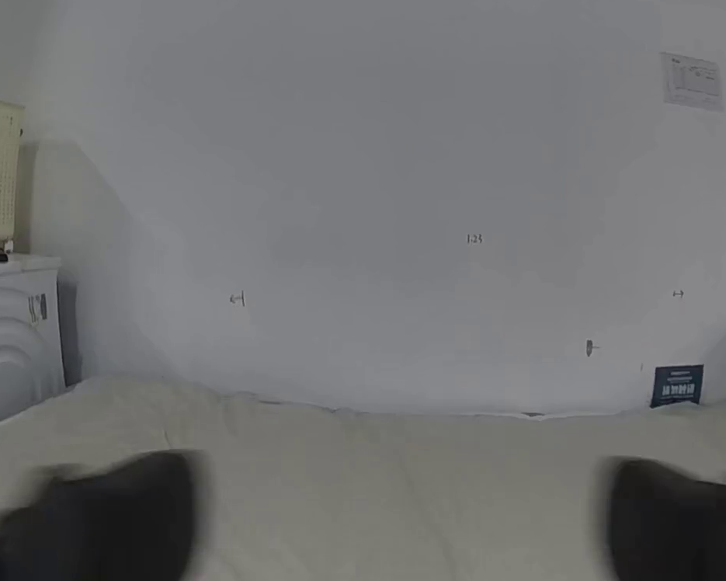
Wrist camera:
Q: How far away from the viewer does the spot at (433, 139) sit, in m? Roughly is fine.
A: 1.09 m
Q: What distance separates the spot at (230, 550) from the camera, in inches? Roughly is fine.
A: 21 in
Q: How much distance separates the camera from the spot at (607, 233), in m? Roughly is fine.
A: 1.05 m
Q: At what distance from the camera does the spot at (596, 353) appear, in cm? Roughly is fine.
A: 109 cm
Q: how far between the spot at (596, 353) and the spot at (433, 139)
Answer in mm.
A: 730 mm
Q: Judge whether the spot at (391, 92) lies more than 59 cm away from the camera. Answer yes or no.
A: Yes
